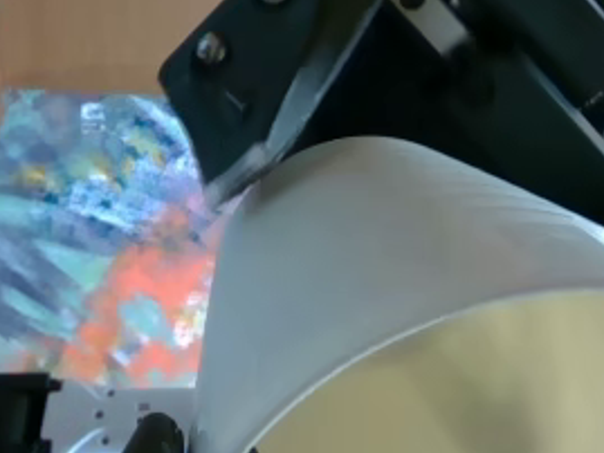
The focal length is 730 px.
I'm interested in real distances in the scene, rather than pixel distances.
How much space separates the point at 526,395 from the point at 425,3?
0.08 metres

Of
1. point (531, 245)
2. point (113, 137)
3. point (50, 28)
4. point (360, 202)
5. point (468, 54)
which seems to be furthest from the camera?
point (113, 137)

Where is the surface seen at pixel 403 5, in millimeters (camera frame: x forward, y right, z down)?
(161, 21, -48)

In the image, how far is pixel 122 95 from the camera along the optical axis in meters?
0.92

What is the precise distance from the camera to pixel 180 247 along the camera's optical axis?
3.627 feet

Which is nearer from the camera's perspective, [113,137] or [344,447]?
[344,447]

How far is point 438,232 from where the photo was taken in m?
0.08

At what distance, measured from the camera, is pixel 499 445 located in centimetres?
12.8

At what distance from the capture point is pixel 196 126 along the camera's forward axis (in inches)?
5.90

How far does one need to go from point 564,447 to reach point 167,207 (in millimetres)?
983

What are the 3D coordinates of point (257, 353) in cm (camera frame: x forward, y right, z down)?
(8.1, -0.5, 1.4)

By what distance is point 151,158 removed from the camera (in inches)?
40.23

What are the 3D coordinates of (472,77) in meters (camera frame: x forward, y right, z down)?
(0.172, 0.038, -0.034)

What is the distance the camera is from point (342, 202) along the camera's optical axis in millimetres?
101

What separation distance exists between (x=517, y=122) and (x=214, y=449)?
0.401ft

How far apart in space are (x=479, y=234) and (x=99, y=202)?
102.8 centimetres

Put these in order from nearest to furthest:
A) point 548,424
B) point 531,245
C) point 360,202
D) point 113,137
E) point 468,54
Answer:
point 531,245, point 360,202, point 548,424, point 468,54, point 113,137

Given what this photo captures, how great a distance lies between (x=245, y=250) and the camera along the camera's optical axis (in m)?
0.11

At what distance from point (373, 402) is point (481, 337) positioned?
0.02 metres

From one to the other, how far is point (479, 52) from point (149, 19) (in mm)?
744

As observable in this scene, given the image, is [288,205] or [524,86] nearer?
[288,205]

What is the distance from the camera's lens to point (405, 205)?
3.65 inches

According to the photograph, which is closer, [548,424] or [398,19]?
[548,424]
